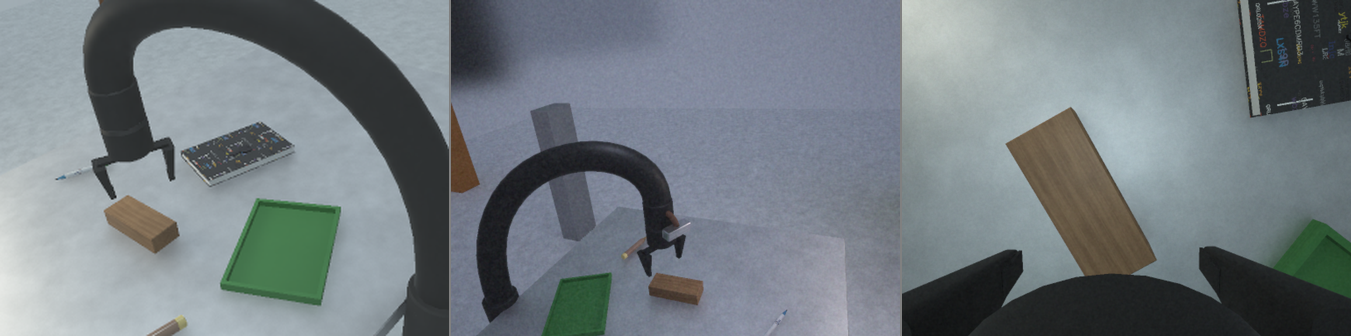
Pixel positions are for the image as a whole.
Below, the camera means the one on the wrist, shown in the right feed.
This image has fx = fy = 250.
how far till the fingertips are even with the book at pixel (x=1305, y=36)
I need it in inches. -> Roughly 3.3 inches.
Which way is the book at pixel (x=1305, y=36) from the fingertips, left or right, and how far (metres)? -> 0.157 metres right.
